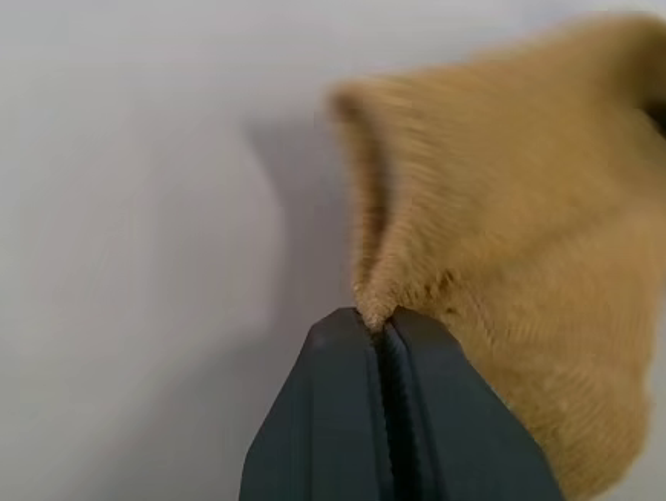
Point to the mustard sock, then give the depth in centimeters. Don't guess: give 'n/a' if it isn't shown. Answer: (x=545, y=264), 12.7 cm
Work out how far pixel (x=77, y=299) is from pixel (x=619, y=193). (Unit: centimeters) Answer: about 13.8 cm
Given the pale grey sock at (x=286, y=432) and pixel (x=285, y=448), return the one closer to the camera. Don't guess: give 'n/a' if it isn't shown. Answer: n/a
